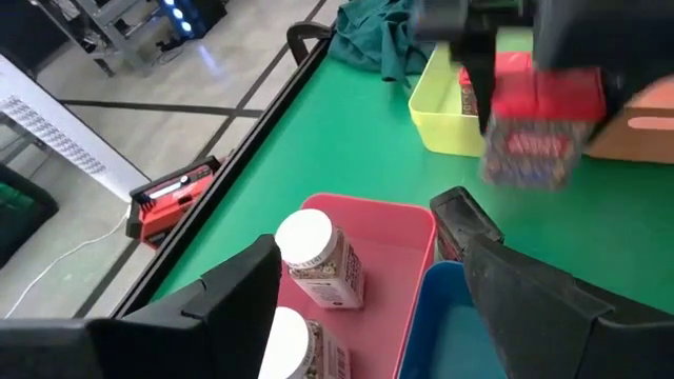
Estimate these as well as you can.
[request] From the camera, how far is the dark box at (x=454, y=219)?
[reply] 9.9 inches.
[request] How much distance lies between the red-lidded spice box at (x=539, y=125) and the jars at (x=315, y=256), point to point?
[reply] 6.9 inches.
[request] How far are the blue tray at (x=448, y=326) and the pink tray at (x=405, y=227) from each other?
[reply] 3.5 inches.
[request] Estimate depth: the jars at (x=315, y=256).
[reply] 9.4 inches.
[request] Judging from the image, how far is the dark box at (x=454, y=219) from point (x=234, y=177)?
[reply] 13.1 inches.
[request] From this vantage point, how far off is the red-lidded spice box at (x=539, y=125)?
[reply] 8.9 inches.
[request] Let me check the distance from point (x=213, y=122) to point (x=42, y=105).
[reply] 37.0 inches.
